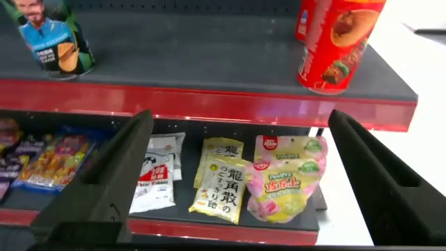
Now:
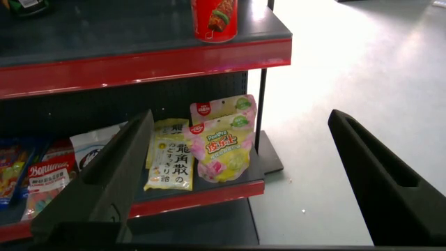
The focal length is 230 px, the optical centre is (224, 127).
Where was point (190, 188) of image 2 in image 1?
[236, 221]
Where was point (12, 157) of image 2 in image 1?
[76, 147]
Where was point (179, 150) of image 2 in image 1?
[230, 176]
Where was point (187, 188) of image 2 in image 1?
[233, 220]
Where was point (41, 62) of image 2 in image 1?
[137, 86]
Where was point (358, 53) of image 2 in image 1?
[434, 95]
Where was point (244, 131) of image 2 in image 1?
[311, 177]
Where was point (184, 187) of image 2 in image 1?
[230, 218]
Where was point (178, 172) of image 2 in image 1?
[226, 200]
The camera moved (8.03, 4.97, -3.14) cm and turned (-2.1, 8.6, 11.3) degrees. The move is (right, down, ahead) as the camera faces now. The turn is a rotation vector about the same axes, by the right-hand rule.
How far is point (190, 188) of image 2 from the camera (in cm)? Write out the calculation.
Same point in image 1: (236, 221)
Lens distortion: small
Without the rotation = (236, 221) rotated by (2.1, -8.6, -11.3) degrees = (219, 210)
Parallax in x = 219 - 190 = 29 px
Pixels from centre = 219 - 224 = -5 px
Depth = (focal length · move right - pixels from centre · move ahead) / parallax = (230 · 8.03 - (-5) · (-3.14)) / 29 = (1846.9 - 15.7) / 29 = 1831.2 / 29 = 63.1 cm
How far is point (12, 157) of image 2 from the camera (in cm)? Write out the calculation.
Same point in image 1: (76, 147)
Lens distortion: small
Without the rotation = (76, 147) rotated by (2.1, -8.6, -11.3) degrees = (30, 176)
Parallax in y = 176 - 157 = 19 px
Pixels from centre = 176 - 127 = 49 px
Depth = (focal length · move down - pixels from centre · move ahead) / parallax = (230 · 4.97 - 49 · (-3.14)) / 19 = (1143.1 - (-153.86)) / 19 = 1296.96 / 19 = 68.3 cm
